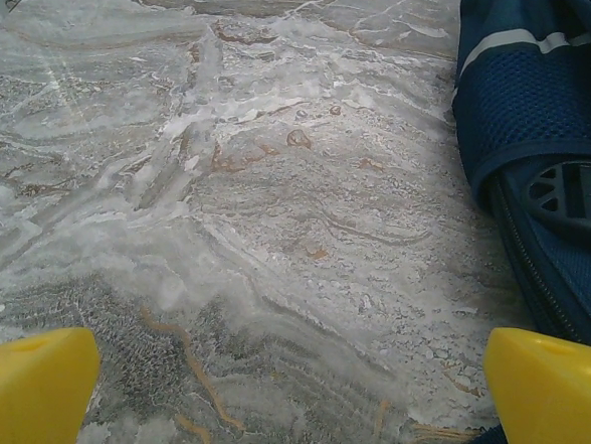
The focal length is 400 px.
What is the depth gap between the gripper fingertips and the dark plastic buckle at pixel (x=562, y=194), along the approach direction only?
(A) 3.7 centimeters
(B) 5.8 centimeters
B
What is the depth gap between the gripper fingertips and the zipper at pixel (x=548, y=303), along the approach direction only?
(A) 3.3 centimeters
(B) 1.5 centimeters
A
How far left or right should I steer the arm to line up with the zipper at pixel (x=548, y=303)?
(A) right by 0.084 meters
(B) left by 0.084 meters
A
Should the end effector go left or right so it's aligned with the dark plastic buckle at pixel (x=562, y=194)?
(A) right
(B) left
A
